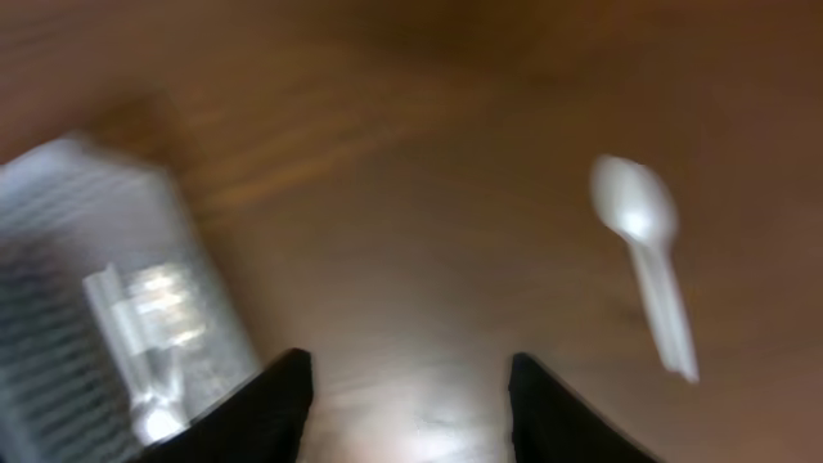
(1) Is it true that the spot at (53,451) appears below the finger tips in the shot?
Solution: Yes.
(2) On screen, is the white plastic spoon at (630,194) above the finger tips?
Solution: Yes.
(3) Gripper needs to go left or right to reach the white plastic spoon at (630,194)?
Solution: Easy: right.
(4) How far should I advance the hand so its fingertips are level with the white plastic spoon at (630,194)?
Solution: 0.224 metres in the pointing direction.
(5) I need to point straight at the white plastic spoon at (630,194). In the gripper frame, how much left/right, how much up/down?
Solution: It's 0.166 metres to the right and 0.035 metres down in the gripper's frame.
